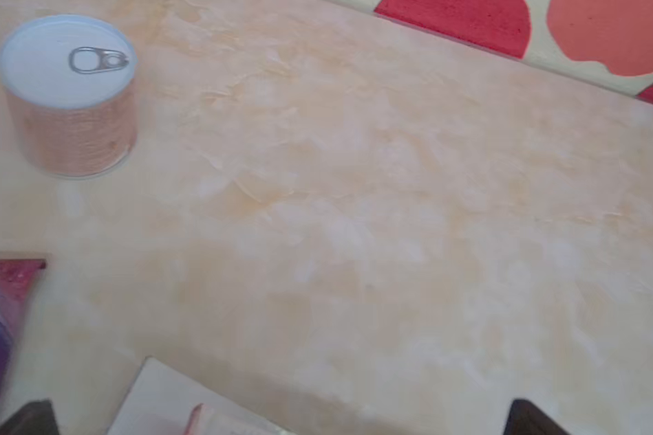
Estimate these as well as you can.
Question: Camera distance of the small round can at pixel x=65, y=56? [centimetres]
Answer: Roughly 27.3 centimetres from the viewpoint.

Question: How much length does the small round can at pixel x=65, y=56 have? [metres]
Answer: I'd say 0.095 metres.

